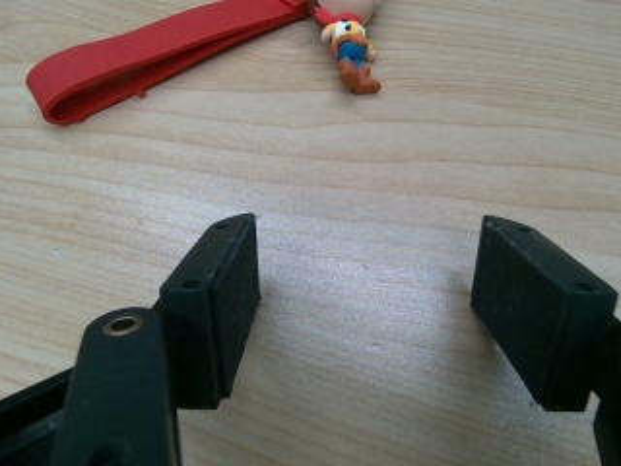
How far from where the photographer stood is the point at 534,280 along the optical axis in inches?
2.79

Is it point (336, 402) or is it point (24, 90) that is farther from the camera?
point (24, 90)

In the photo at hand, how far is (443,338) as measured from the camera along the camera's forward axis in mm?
102

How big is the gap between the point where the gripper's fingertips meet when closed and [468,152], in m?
0.050

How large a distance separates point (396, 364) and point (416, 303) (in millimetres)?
16

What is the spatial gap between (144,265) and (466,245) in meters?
0.087

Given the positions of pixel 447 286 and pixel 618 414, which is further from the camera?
pixel 447 286

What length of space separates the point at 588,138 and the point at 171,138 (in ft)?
0.437

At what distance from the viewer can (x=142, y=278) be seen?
0.371 feet

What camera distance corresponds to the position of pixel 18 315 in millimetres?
110

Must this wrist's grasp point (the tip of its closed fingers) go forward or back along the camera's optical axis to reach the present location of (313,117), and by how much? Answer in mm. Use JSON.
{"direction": "forward", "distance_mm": 26}

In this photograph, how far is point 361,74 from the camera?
0.454 feet

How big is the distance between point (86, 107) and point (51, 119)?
11mm

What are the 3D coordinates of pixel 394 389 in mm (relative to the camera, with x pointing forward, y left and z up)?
(97, -20, -36)

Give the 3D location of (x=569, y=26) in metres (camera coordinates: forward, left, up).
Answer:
(0.157, -0.100, 0.080)

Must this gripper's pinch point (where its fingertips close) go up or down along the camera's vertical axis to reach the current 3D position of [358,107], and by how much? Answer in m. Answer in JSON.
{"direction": "up", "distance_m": 0.048}

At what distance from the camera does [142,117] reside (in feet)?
0.463

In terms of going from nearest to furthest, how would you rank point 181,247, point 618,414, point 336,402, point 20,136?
1. point 618,414
2. point 336,402
3. point 181,247
4. point 20,136

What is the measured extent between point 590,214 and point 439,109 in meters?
0.056

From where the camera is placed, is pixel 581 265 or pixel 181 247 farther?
pixel 181 247

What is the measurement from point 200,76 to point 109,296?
0.081 metres

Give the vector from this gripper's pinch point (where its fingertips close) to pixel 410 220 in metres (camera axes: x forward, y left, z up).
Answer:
(0.006, -0.013, 0.010)

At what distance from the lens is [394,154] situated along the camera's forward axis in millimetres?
129

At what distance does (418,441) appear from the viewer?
91mm

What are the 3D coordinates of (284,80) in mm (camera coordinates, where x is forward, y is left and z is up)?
(147, 9, 53)

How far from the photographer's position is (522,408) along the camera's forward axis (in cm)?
9.3

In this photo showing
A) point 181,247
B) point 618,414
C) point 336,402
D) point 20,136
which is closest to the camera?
point 618,414
